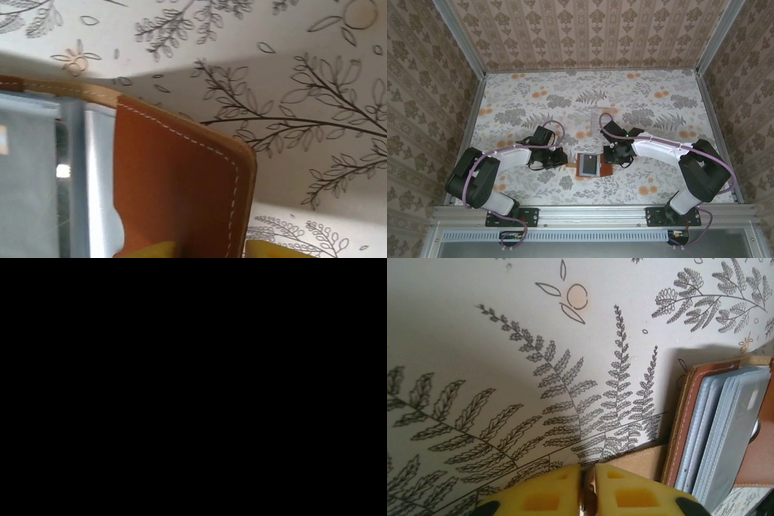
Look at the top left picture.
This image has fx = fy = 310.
### How far back from the lens is the dark grey card at 2,209?
4.9 inches

### Tell me whether the dark grey card at 2,209 is left or right of the end effector.
Left

